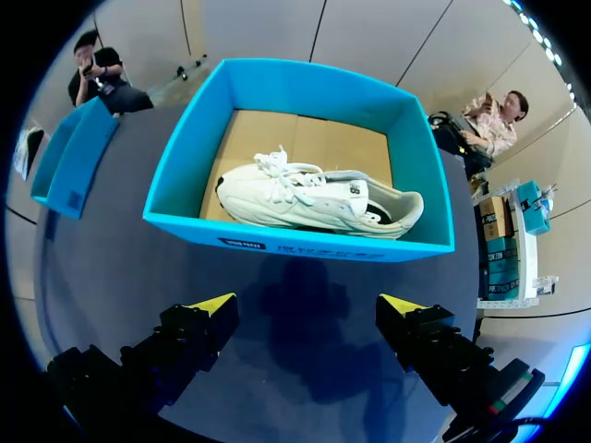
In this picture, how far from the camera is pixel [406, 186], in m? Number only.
0.321
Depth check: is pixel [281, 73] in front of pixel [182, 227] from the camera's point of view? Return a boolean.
False
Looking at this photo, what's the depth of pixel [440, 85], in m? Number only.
1.130
